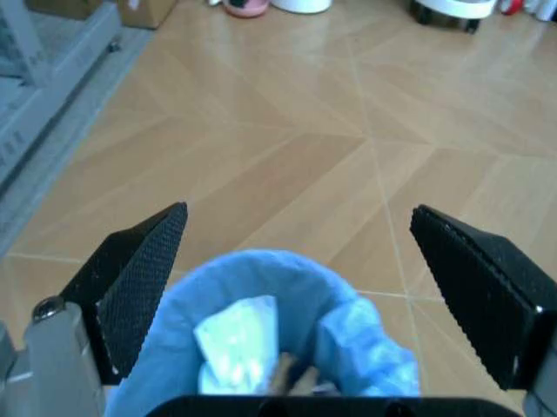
**Question:** Locate the crinkly light-blue bag and estimate the distance from the camera (cm). Don't guess: give "none" if it isn't shown.
**Answer:** 287,281, 31.5 cm

**Question:** Pixel 298,45 and pixel 305,305: which one is nearer to the camera?
**Answer:** Pixel 305,305

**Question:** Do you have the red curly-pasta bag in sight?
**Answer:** No

